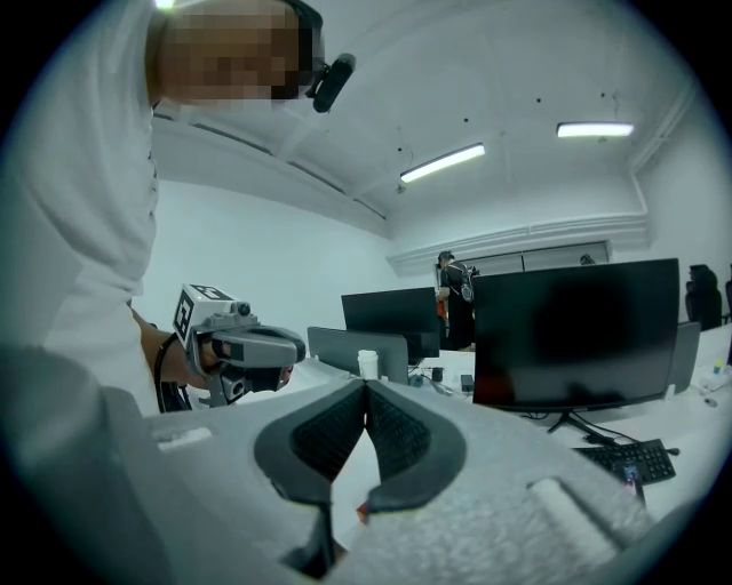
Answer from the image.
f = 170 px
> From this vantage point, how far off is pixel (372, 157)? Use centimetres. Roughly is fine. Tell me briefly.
The camera sees pixel (372, 157) at a depth of 237 centimetres.
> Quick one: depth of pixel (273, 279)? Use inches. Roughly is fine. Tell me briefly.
In camera coordinates, pixel (273, 279) has a depth of 72 inches.
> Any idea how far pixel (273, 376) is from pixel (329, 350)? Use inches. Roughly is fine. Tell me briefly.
A straight line from pixel (273, 376) to pixel (329, 350) would be 35 inches long.
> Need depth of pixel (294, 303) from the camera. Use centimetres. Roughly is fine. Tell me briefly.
Pixel (294, 303) has a depth from the camera of 199 centimetres.
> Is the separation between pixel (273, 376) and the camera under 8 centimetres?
no
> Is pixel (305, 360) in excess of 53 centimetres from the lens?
yes
